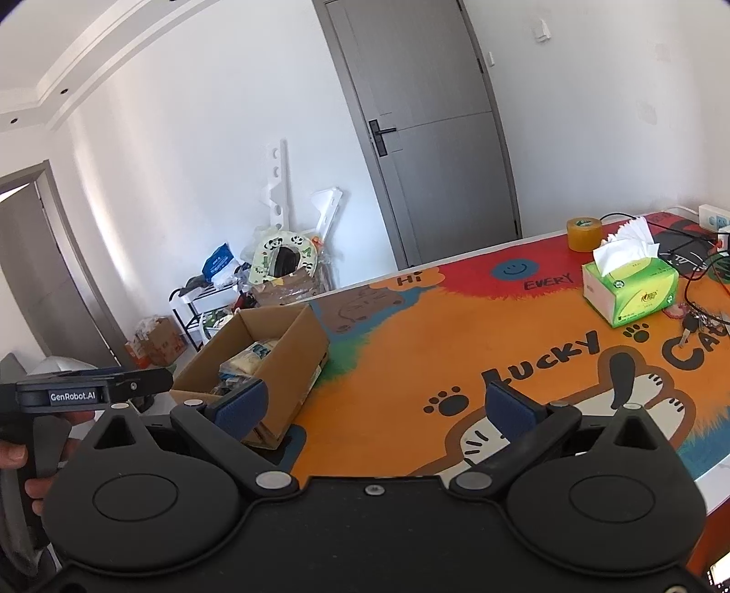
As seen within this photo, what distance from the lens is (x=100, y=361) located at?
87.79 inches

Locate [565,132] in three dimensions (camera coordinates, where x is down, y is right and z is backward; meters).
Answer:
(-0.695, 0.782, -1.116)

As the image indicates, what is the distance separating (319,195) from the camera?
2000 millimetres

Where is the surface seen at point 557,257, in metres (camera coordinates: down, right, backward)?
(-0.089, 0.366, -0.611)

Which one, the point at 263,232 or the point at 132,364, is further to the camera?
the point at 132,364

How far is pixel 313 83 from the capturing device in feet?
5.616

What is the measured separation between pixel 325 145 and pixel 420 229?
2.621 feet

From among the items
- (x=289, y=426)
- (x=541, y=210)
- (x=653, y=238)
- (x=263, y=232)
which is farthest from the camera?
(x=263, y=232)

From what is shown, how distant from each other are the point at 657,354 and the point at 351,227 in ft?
6.404

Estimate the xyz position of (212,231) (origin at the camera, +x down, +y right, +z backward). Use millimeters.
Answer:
(-477, -1111, -2132)

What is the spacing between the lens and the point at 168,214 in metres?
2.065

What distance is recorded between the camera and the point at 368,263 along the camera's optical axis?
7.359ft

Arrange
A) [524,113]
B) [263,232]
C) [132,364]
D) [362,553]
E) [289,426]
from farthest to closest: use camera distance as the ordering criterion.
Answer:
[132,364]
[263,232]
[524,113]
[289,426]
[362,553]

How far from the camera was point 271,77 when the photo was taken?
1680 millimetres

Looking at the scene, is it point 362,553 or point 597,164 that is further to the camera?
point 597,164

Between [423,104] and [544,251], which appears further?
[423,104]

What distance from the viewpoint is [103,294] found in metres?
2.198

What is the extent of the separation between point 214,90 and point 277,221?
3.259 feet

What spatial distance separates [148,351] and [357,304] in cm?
244.6

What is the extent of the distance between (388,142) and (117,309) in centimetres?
254.2

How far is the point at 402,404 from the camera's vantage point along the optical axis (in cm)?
41.1

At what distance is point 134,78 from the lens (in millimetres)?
1566

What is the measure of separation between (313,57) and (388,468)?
2.118 m
